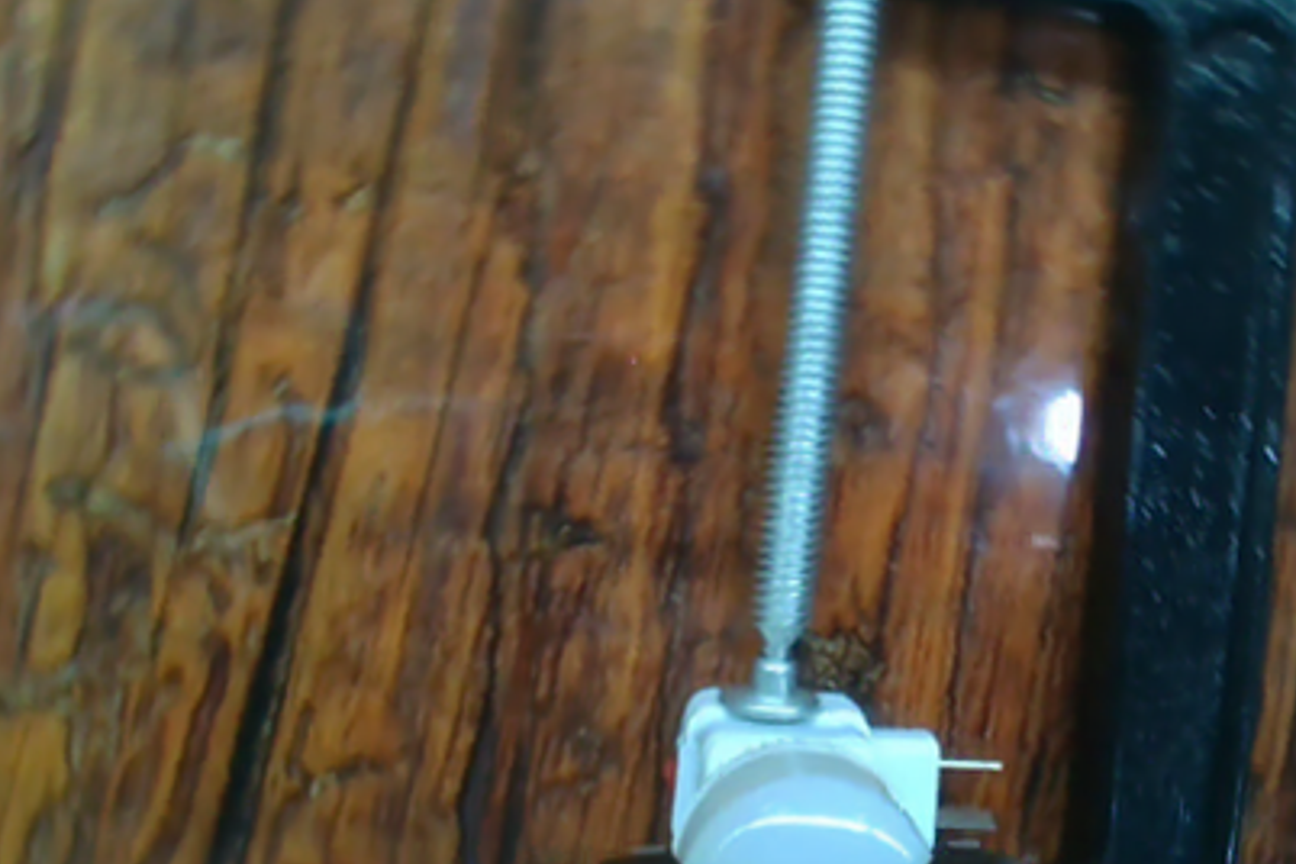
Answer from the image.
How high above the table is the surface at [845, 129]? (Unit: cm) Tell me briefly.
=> It's 2.6 cm up.
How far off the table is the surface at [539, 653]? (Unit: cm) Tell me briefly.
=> Its height is 0.0 cm.
